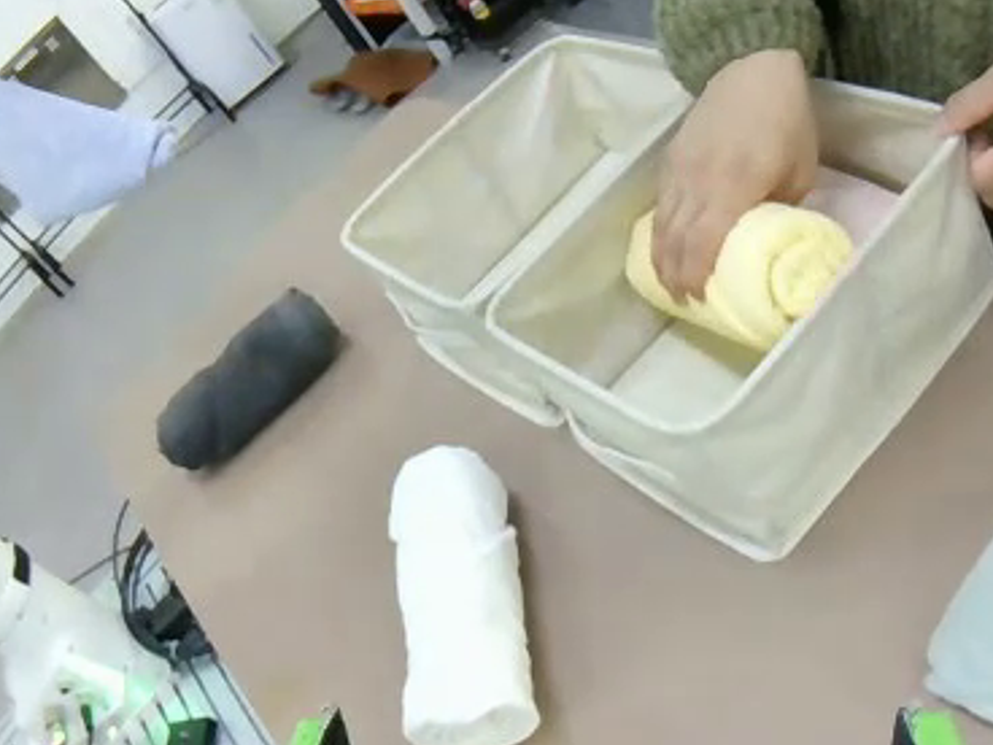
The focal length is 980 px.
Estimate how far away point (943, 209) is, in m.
0.558
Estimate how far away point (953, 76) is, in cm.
61.4
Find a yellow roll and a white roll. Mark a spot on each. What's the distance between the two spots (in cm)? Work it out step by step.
Yellow roll: at (781, 257), depth ~ 58.2 cm
White roll: at (457, 562), depth ~ 62.8 cm
Difference across the image ~ 27.7 cm
Depth difference = 62.8 - 58.2 = 4.6 cm
Distance = sqrt(difference across the image**2 + depth difference**2) = sqrt(27.7**2 + 4.6**2) = 28.1 cm
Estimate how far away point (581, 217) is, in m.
0.666
